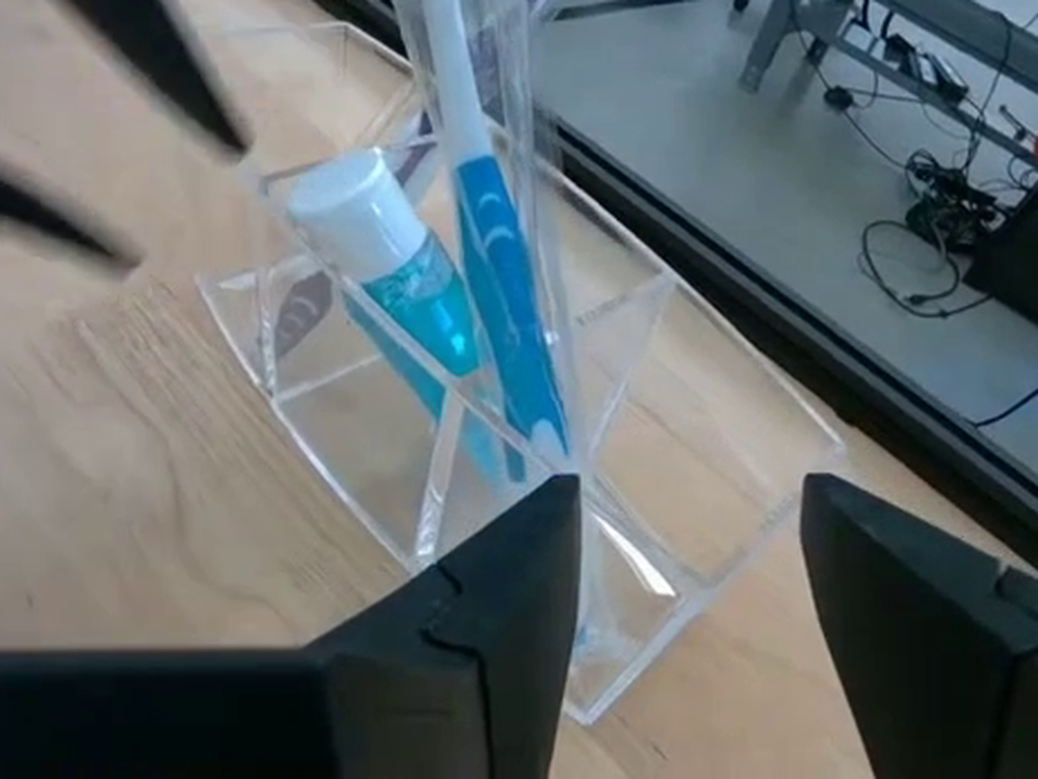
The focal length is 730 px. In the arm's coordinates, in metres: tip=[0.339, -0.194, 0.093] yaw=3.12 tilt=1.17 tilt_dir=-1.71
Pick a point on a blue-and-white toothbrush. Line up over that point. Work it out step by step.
Blue-and-white toothbrush: at (487, 219)
Where the gripper would land: (558, 732)
Error right in the image ≈ -0.038 m
Error up in the image ≈ 0.036 m
Image right, in the arm's axes = (cos(yaw), sin(yaw)) = (cos(3.12), sin(3.12)) = (-1.000, 0.022)
Image up, in the arm's axes = (-sin(yaw), cos(yaw)) = (-0.022, -1.000)
Move = error right · image right + error up · image up = -0.038 · (-1.000, 0.022) + 0.036 · (-0.022, -1.000) = (0.037, -0.037) m
Goal = tip + move = (0.339, -0.194) + (0.037, -0.037) = (0.376, -0.231) m
Distance to move = √(0.037² + (-0.037)²) = 0.052 m
Lined up already (within 0.02 m)? 0.052 ≥ 0.02, so no
